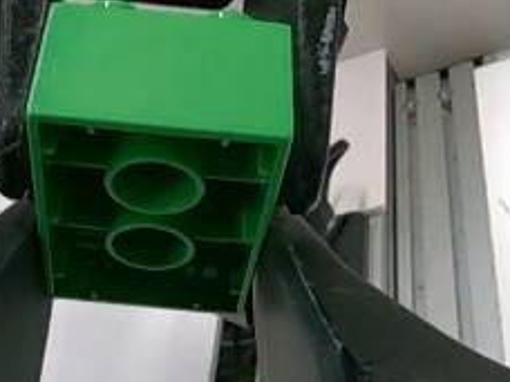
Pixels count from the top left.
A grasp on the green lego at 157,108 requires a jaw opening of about 33 millimetres.
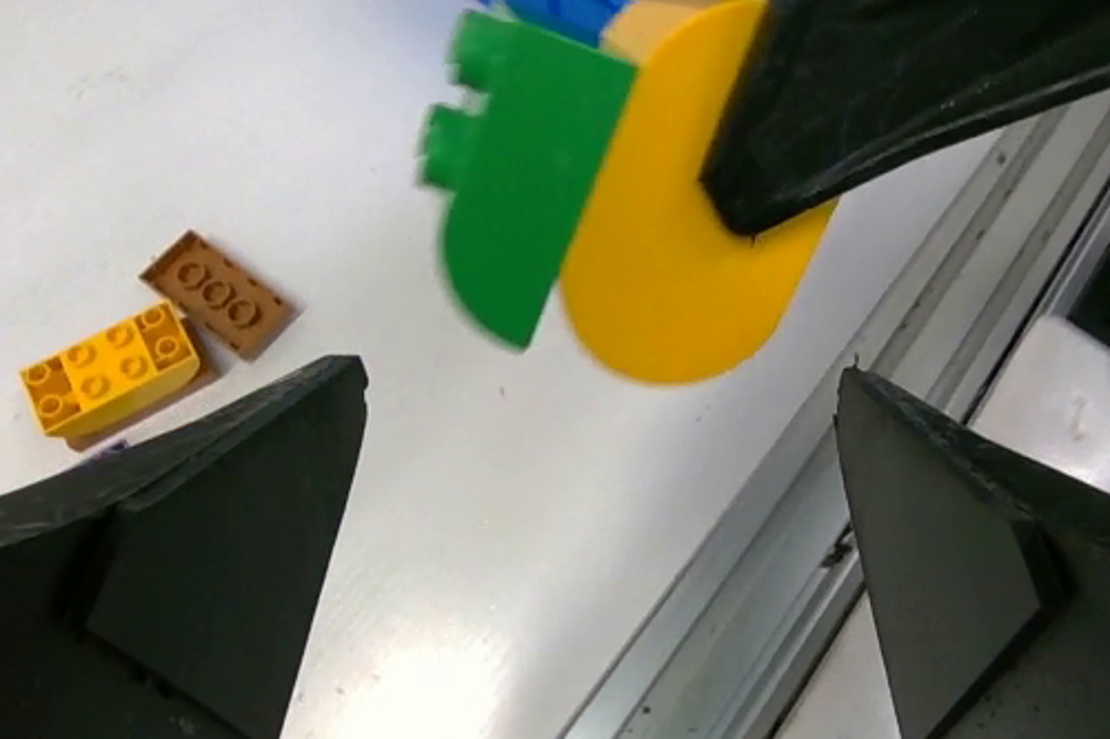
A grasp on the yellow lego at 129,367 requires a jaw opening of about 36 millimetres.
